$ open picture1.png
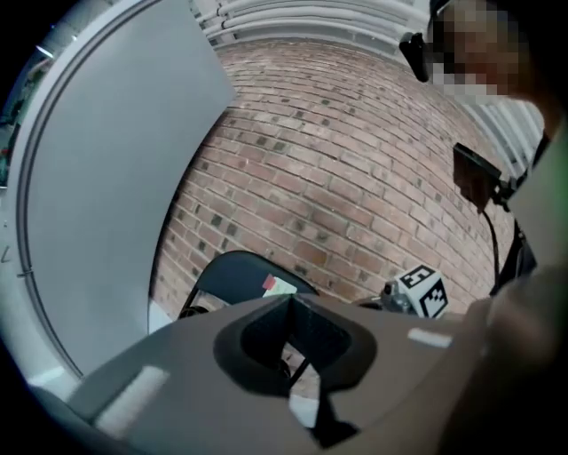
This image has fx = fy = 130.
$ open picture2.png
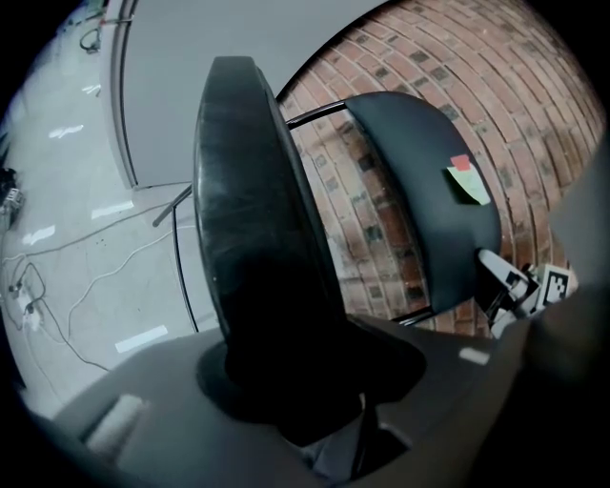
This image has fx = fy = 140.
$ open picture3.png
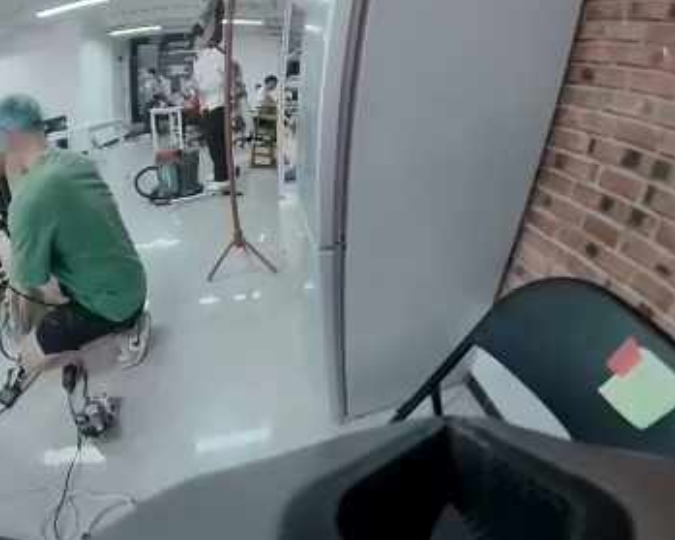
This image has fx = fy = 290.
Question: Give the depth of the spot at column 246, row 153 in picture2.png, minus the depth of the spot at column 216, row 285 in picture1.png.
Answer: -30.5 centimeters

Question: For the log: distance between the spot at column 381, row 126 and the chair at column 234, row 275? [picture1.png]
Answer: 77.6 centimeters

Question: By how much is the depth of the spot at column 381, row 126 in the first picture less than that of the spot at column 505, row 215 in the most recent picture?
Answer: 25.8 centimeters

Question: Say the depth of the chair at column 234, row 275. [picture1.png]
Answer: 38.9 centimeters

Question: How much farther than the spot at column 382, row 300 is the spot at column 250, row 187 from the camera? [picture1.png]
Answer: 26.0 centimeters

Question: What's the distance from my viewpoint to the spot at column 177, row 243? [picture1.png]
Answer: 49.0 centimeters

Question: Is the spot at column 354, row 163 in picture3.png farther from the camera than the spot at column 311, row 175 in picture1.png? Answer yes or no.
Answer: Yes

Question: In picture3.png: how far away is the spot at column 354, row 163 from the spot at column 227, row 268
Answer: 146.5 centimeters

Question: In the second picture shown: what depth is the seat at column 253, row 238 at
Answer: 7.6 centimeters

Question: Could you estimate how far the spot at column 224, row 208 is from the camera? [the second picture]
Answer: 7.4 centimeters

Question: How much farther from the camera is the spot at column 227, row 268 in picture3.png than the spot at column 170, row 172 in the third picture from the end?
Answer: 142.8 centimeters

